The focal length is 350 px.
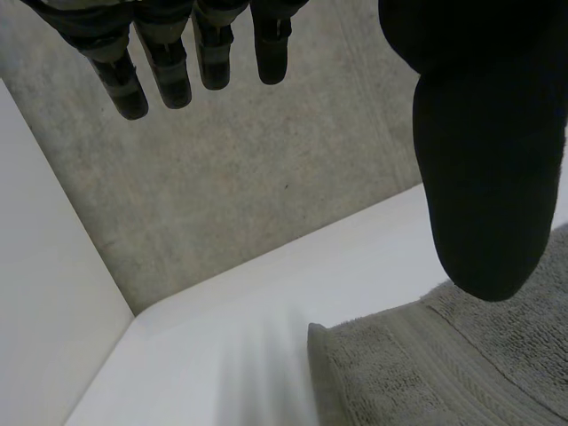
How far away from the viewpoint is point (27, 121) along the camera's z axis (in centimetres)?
57.6

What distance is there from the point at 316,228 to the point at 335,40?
0.342 metres

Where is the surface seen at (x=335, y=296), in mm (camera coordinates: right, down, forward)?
(56, 91, 390)

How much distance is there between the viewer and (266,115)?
623 millimetres

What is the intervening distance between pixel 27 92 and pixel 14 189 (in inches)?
7.84

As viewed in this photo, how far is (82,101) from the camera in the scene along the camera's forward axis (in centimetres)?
58.2

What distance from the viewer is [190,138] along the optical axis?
2.012 ft

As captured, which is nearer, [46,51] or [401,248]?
[401,248]

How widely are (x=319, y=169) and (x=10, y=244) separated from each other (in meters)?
0.478

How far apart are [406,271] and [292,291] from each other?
0.473 feet

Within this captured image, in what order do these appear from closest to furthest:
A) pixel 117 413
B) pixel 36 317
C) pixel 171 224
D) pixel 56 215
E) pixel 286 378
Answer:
pixel 286 378, pixel 117 413, pixel 36 317, pixel 56 215, pixel 171 224

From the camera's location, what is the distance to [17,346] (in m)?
0.376

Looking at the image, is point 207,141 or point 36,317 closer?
point 36,317

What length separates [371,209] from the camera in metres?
0.648

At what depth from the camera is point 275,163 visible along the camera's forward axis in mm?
639

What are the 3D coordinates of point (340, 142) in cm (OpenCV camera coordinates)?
(10.3, -13.7, 64.8)

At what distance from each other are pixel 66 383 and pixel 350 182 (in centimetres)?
53.0

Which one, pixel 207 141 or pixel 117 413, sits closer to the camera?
pixel 117 413

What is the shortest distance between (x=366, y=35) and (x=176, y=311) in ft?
1.896

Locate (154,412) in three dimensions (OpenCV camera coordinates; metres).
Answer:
(-0.120, 0.182, 0.320)

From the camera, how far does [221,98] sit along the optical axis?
1.996 ft

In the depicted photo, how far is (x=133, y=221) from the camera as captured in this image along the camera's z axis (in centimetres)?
62.4

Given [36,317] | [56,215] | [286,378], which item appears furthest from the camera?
[56,215]
